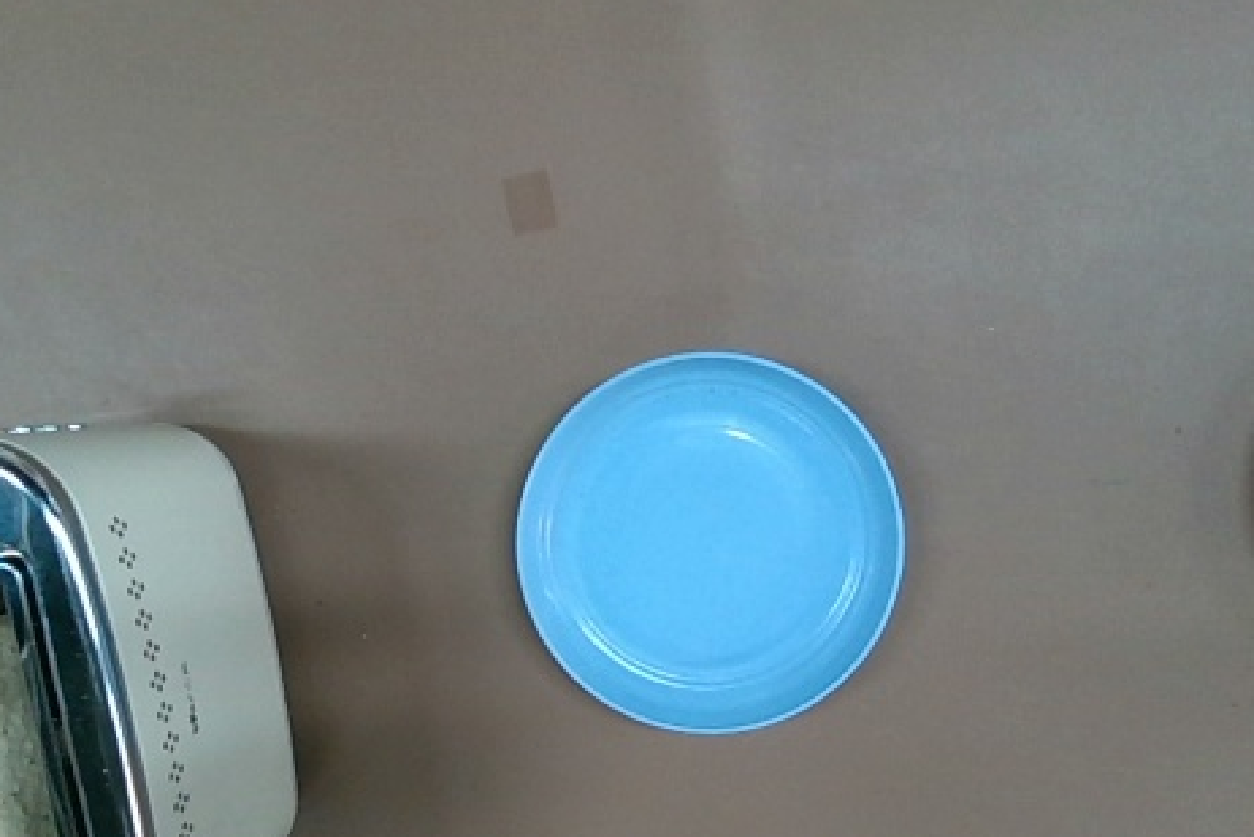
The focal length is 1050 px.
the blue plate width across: 199 mm
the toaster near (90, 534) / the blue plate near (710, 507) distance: 296 mm
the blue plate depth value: 553 mm
